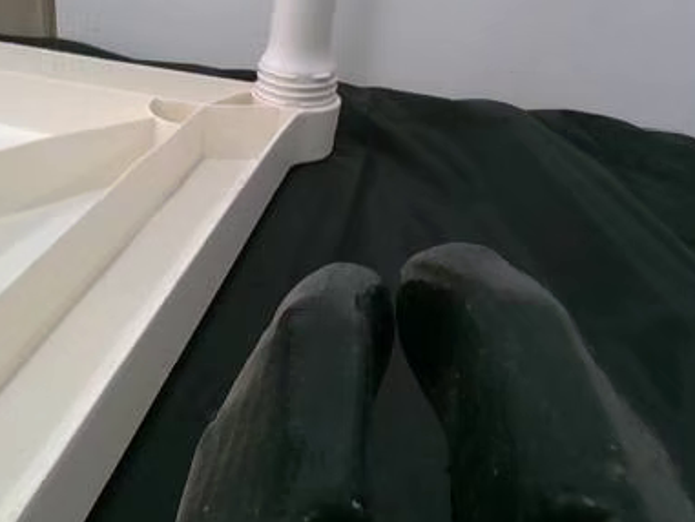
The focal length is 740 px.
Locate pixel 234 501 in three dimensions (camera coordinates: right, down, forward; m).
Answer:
(-0.009, 0.020, 0.062)

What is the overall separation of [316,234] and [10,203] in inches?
5.15

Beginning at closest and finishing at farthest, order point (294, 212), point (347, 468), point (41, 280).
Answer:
point (347, 468) < point (41, 280) < point (294, 212)

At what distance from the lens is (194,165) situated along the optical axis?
364mm

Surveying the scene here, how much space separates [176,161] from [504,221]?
0.166m

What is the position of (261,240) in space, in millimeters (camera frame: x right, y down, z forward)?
(-37, -9, 318)

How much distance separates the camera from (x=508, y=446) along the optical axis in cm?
6.5

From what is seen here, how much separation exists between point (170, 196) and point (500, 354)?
282 mm

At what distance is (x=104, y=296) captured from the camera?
27.2 centimetres

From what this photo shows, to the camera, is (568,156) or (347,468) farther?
(568,156)

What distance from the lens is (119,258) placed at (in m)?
0.294

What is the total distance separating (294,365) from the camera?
7.1cm

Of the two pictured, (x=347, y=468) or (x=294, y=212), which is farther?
(x=294, y=212)

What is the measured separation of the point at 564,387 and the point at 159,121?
332mm

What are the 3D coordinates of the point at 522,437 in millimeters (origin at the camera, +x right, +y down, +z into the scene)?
(15, 15, 64)

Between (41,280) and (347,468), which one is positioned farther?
(41,280)

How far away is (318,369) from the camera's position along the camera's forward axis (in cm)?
7.0

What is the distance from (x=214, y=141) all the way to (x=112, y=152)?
0.184ft

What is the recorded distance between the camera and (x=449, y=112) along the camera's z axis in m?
0.481

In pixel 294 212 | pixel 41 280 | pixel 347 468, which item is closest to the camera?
pixel 347 468

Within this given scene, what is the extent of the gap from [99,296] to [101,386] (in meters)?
0.071

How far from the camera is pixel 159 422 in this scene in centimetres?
21.3

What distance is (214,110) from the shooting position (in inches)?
14.62
